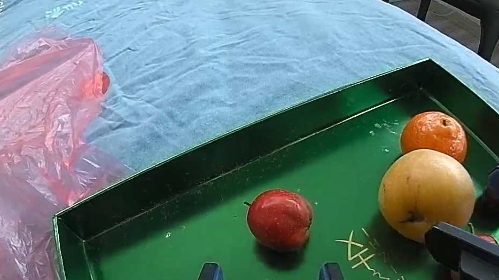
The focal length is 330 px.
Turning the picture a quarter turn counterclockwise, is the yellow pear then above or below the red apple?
above
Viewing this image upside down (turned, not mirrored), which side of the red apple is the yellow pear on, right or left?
left
